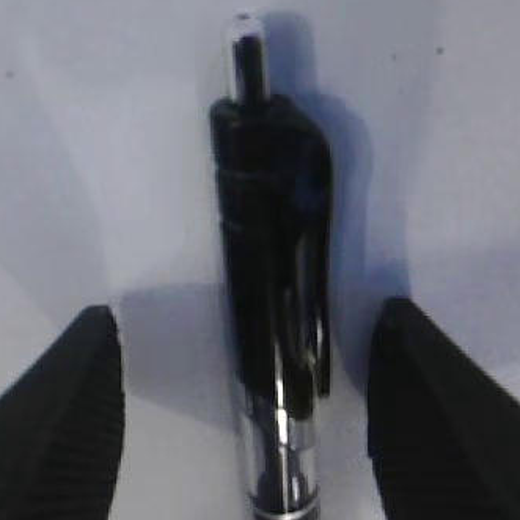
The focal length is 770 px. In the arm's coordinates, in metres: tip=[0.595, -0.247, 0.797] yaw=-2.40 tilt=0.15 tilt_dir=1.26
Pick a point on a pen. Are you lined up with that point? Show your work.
Pen: pixel (270, 151)
Where the gripper would land: (240, 325)
Offset right in the picture: about 0.004 m
Offset up in the picture: about 0.034 m
Picture right, in the arm's axes = (cos(yaw), sin(yaw)) = (cos(-2.40), sin(-2.40)) = (-0.737, -0.675)
Picture up, in the arm's axes = (-sin(yaw), cos(yaw)) = (0.675, -0.737)
Move = offset right * picture right + offset up * picture up = 0.004 * (-0.737, -0.675) + 0.034 * (0.675, -0.737) = (0.020, -0.028) m
Target = tip + move = (0.595, -0.247) + (0.020, -0.028) = (0.615, -0.275) m
Distance to move = sqrt(0.020^2 + (-0.028)^2) = 0.034 m
Lined up (within 0.02 m)? 0.034 >= 0.02, so no
